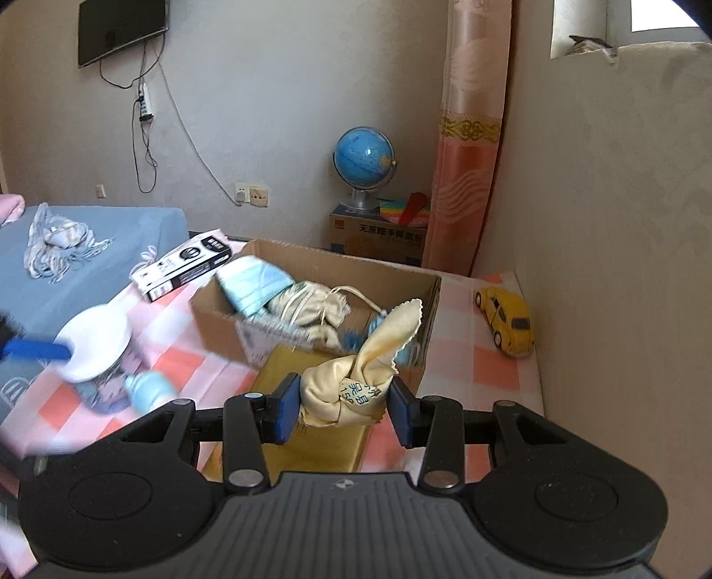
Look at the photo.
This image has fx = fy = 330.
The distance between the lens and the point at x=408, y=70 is 93 centimeters.
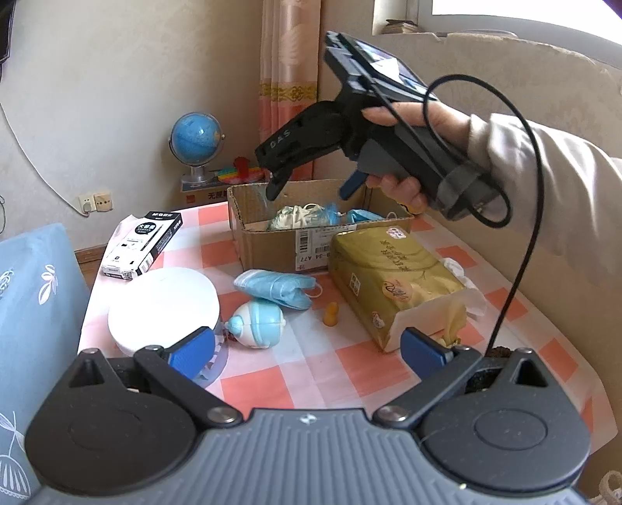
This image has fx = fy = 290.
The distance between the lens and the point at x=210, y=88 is 102 centimeters.
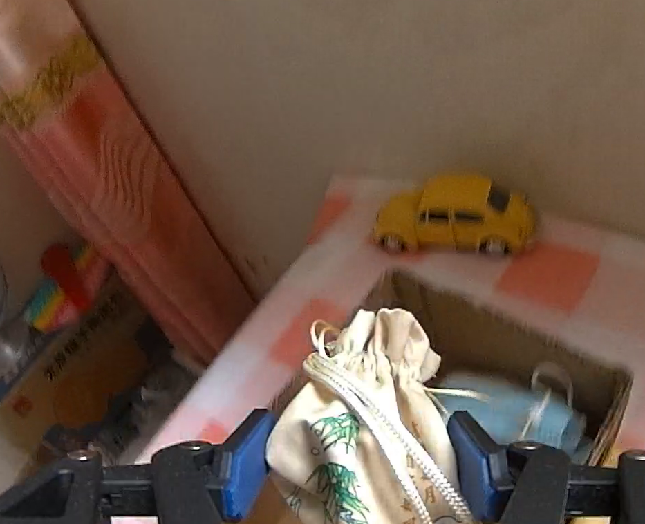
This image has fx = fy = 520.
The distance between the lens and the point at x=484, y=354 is 25 centimeters.
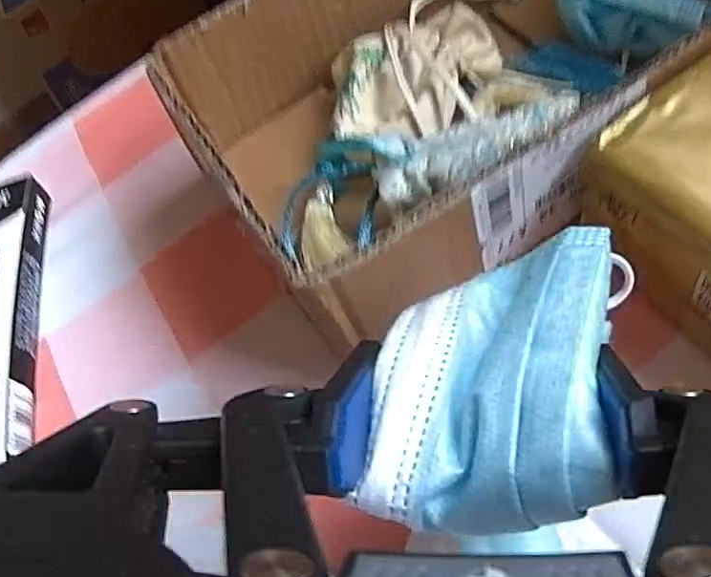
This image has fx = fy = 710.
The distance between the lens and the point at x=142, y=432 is 10 centimeters.
